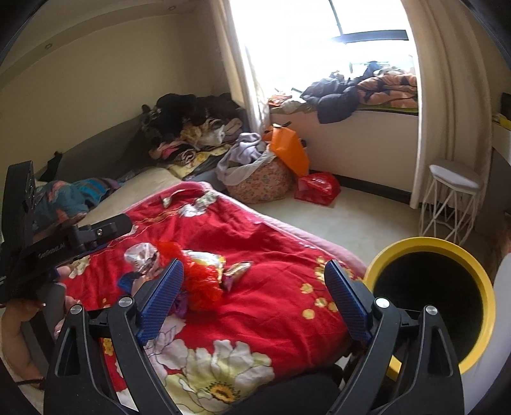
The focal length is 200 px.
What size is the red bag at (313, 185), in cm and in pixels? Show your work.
True size ≈ 34.6 cm
Opposite edges: (297, 182), (340, 192)
Apparent size = √((340 - 297)² + (192 - 182)²) = 44 px
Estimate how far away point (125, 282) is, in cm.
30.1
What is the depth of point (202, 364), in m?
0.187
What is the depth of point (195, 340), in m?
0.219
